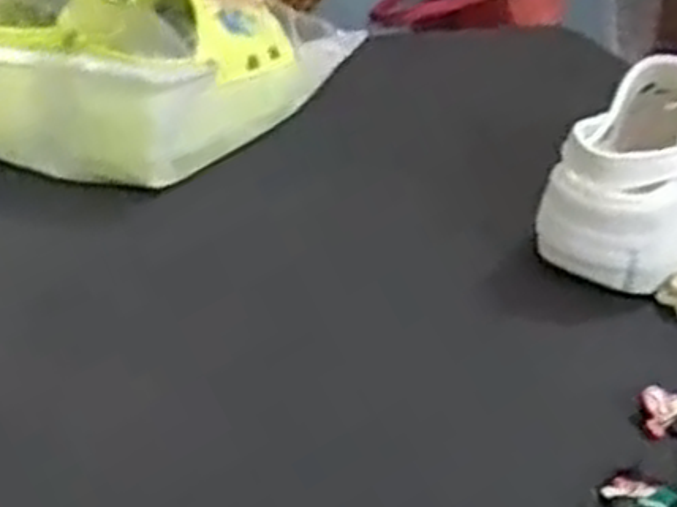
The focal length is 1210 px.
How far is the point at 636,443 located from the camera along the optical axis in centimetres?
62.7

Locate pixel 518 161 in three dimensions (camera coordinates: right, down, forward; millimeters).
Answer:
(123, -63, 829)

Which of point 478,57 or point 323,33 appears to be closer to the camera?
point 478,57

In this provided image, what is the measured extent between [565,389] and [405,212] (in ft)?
0.520

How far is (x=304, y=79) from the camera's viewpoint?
38.89 inches

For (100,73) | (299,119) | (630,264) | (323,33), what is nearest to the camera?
(630,264)

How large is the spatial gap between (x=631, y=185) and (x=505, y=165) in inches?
4.03

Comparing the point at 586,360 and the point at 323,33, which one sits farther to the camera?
the point at 323,33

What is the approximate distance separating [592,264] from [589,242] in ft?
0.057

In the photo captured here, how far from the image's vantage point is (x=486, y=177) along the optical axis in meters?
0.812

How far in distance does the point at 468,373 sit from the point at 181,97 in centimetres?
27.1

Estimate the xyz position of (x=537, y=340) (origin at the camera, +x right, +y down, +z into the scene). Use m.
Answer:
(0.128, 0.056, 0.785)

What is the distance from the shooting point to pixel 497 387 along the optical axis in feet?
2.574

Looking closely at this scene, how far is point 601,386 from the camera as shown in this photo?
2.523 feet

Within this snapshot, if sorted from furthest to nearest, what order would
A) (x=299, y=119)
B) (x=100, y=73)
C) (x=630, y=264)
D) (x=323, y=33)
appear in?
(x=323, y=33)
(x=299, y=119)
(x=100, y=73)
(x=630, y=264)

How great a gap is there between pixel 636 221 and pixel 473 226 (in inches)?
4.52

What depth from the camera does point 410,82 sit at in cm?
91.4

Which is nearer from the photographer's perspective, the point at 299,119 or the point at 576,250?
the point at 576,250

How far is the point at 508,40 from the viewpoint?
882 mm

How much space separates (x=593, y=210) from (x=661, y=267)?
0.058m

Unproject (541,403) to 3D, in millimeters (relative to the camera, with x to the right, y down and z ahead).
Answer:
(130, 96, 778)

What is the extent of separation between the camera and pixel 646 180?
0.750 metres

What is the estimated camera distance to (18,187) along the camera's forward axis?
2.817 feet
